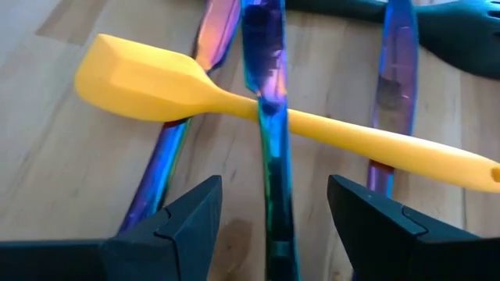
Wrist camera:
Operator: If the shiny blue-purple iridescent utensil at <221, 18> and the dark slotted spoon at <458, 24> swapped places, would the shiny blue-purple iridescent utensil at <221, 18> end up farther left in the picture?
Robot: No
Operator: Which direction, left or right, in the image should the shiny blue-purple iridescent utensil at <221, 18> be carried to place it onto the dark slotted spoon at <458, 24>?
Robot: Right
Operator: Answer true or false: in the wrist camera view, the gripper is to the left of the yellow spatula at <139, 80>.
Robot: False
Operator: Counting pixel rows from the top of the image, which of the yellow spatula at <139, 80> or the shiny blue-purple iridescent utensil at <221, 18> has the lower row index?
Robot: The shiny blue-purple iridescent utensil
